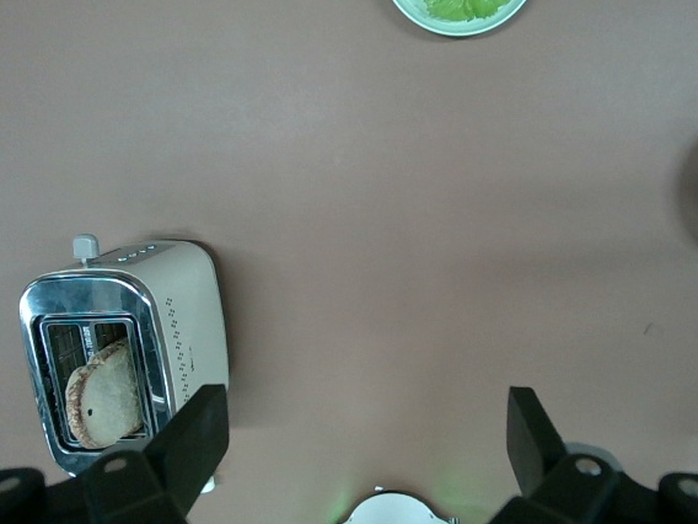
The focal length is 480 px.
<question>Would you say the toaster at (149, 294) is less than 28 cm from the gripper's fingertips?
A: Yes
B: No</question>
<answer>B: No</answer>
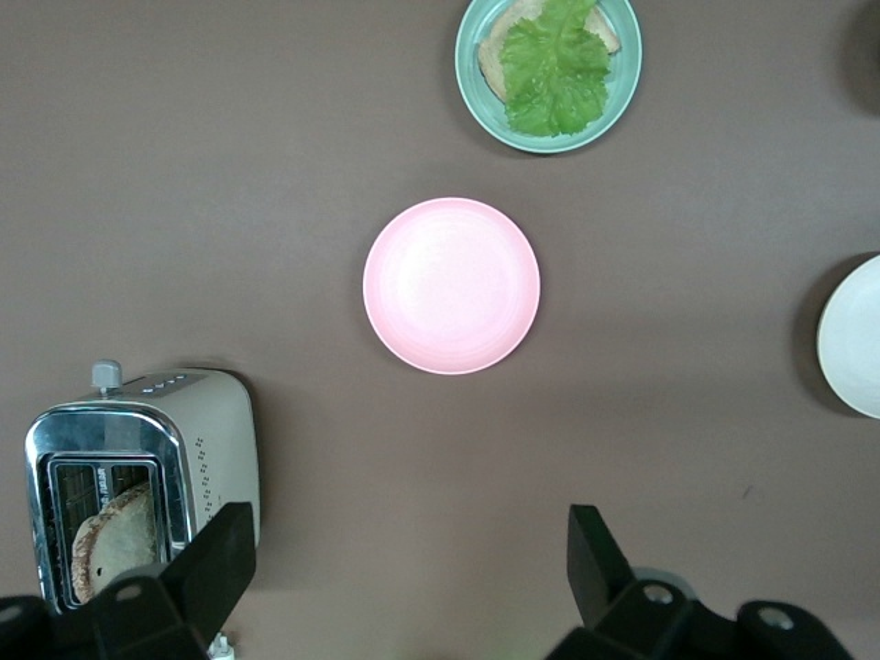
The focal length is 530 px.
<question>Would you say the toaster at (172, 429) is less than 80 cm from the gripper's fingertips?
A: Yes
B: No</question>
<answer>A: Yes</answer>
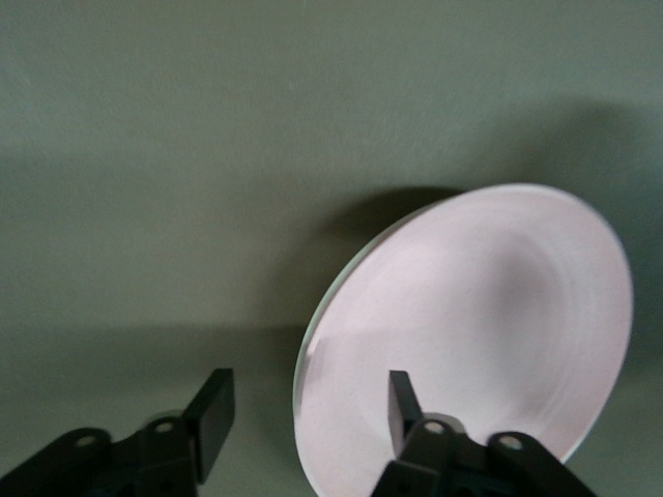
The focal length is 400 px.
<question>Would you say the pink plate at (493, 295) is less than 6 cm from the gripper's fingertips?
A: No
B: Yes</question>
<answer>A: No</answer>
